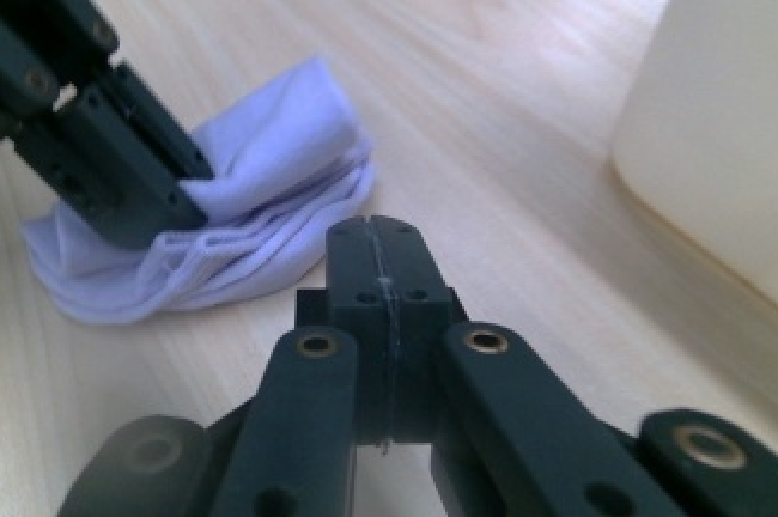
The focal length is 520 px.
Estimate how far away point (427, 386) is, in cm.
6.9
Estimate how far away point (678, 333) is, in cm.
12.8
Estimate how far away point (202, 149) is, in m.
0.140
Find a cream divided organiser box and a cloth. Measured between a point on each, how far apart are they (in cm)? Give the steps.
Cream divided organiser box: at (724, 130), depth: about 11.5 cm
Cloth: at (286, 147), depth: about 12.7 cm
Gap in the image plane: about 9.8 cm
Depth gap = 12.7 - 11.5 = 1.2 cm
Straight-line distance = sqrt(gap in the image plane^2 + depth gap^2) = sqrt(9.8^2 + 1.2^2) = 9.9 cm
